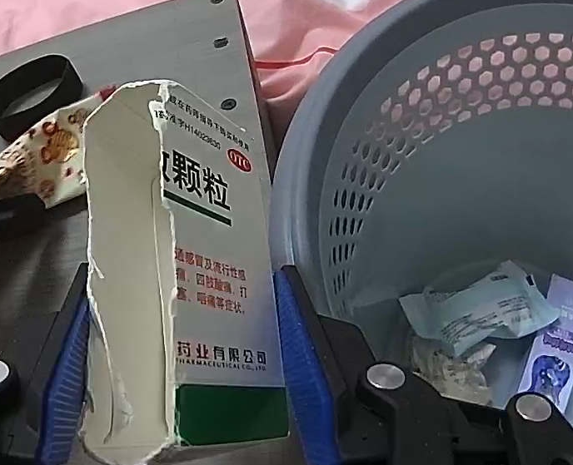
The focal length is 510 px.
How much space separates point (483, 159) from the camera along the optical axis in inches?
12.09

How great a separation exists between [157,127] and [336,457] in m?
0.072

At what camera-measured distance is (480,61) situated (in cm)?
25.5

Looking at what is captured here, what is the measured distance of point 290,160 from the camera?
0.617 ft

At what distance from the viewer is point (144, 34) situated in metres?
0.289

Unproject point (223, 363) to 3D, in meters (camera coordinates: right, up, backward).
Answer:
(-0.012, -0.026, -0.100)

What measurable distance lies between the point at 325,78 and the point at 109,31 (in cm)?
17.4

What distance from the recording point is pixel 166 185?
0.096m

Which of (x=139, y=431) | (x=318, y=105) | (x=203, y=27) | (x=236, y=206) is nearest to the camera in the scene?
(x=139, y=431)

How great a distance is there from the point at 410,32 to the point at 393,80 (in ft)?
0.079

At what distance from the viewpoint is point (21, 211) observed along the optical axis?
0.197 meters

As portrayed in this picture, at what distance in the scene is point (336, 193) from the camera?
21.9 cm

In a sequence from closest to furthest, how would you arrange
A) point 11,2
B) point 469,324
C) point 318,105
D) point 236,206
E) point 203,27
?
point 236,206
point 318,105
point 203,27
point 469,324
point 11,2

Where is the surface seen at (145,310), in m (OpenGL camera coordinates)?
(-0.026, -0.015, -0.095)

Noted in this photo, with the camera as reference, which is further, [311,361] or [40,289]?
[40,289]

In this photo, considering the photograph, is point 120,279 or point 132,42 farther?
point 132,42

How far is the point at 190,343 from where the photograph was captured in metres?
0.093

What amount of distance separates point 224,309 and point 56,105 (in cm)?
20.1

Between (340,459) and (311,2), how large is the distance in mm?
406

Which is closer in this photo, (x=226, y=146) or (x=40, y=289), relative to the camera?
(x=226, y=146)

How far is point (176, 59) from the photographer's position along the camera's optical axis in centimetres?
27.1

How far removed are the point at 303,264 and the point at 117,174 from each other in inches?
3.02

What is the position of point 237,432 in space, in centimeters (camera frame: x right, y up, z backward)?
(-0.8, -4.1, -9.8)
